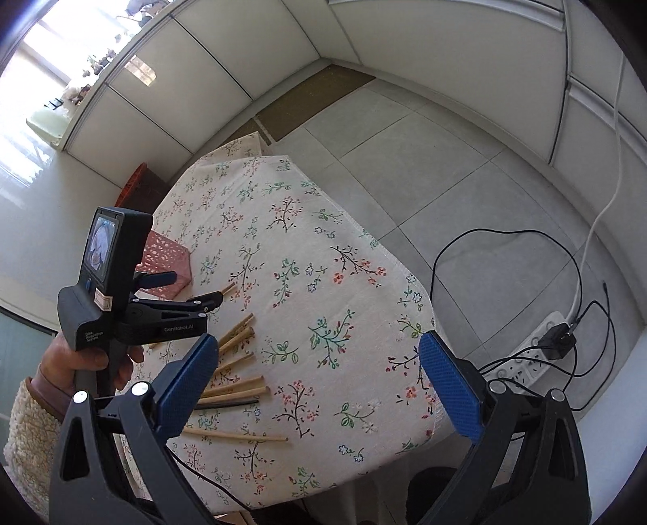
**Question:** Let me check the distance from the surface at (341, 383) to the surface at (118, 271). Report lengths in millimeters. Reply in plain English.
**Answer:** The actual distance between the surface at (341, 383) and the surface at (118, 271) is close to 200 mm.

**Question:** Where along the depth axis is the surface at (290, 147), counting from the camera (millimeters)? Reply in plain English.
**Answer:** Along the camera's viewing axis, the surface at (290, 147) is 808 mm out.

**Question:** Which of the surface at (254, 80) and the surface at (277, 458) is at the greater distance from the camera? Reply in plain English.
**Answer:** Seen from the camera, of the surface at (254, 80) and the surface at (277, 458) the further one is the surface at (254, 80).

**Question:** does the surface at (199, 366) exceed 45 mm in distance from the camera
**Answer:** yes

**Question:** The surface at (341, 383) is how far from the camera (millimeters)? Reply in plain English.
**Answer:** The surface at (341, 383) is at a depth of 195 mm.

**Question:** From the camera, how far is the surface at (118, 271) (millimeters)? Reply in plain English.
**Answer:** The estimated depth of the surface at (118, 271) from the camera is 140 mm.

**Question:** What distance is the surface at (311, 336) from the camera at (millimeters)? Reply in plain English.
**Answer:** From the viewpoint of this photo, the surface at (311, 336) is 225 mm away.

